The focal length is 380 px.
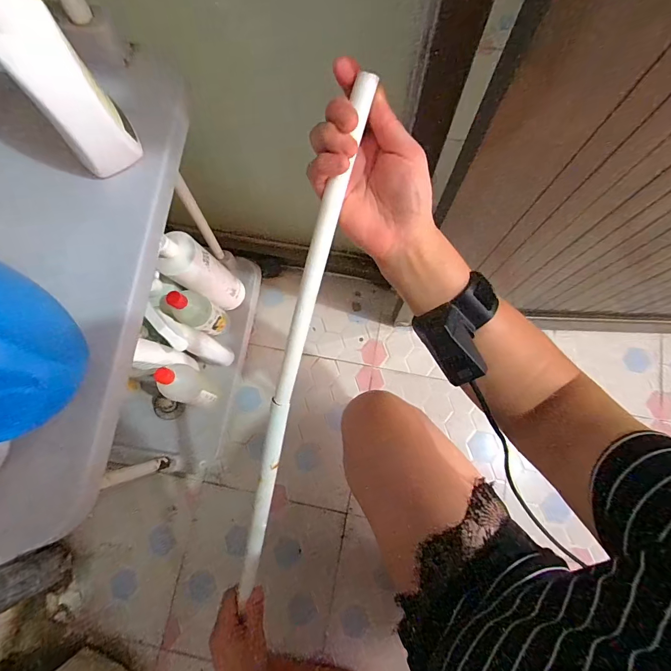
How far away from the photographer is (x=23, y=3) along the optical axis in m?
0.221

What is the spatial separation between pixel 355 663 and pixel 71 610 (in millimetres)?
538

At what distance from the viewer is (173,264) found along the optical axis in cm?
57.5

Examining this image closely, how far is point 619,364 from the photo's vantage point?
31.58 inches

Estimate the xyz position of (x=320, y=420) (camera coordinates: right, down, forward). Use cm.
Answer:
(-3.2, 17.8, 78.7)

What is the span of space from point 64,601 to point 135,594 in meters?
0.131

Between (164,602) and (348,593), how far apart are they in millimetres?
351

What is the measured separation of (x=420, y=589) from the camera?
1.577 feet

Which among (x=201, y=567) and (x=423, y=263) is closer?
(x=423, y=263)

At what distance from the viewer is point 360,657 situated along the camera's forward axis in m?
0.668

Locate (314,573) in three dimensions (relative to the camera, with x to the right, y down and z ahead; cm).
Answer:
(-4.0, 45.4, 71.9)

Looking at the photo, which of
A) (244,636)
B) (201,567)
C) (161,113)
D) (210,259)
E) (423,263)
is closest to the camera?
(423,263)

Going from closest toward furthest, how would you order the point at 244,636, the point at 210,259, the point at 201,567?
the point at 244,636 < the point at 210,259 < the point at 201,567

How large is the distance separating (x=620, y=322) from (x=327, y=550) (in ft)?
2.355

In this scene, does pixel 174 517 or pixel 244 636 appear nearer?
pixel 244 636

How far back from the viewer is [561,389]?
0.324m

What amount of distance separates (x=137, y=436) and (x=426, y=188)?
0.677 meters

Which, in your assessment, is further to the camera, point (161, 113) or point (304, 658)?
point (304, 658)

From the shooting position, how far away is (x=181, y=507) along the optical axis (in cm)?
75.1

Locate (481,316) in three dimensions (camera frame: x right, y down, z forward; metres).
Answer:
(0.124, -0.016, 0.318)

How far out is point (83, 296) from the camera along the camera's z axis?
308mm

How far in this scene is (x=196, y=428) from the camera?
0.725m

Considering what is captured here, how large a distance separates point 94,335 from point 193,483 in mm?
548
